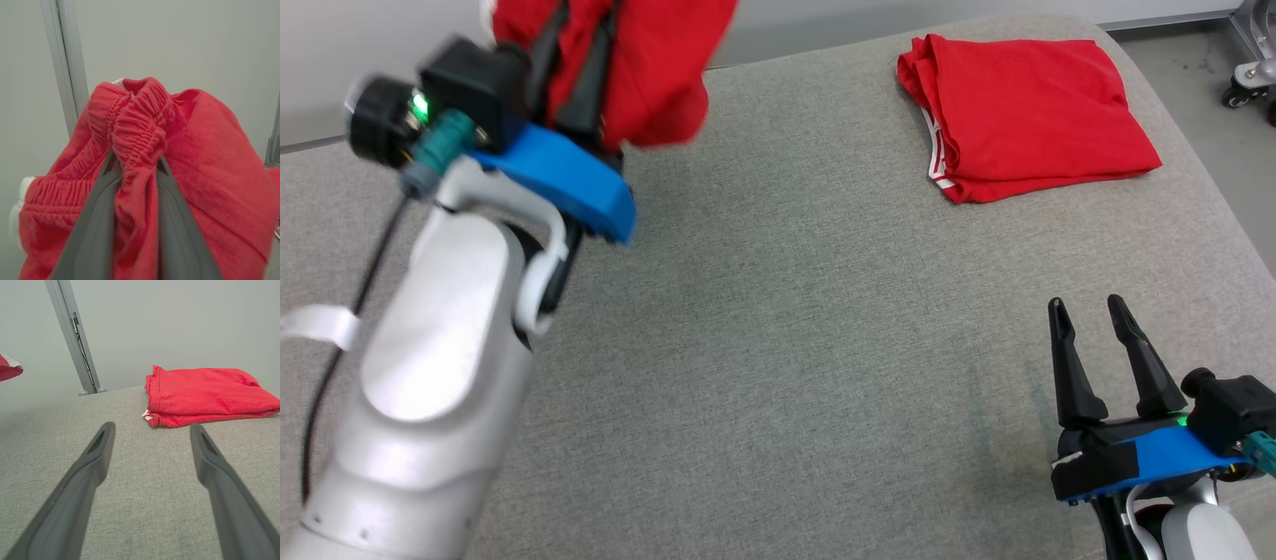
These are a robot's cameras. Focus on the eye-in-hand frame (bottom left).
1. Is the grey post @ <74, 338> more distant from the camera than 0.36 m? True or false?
true
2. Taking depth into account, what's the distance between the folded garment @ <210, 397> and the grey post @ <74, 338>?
about 0.508 m
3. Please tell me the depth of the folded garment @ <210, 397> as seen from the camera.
about 0.288 m
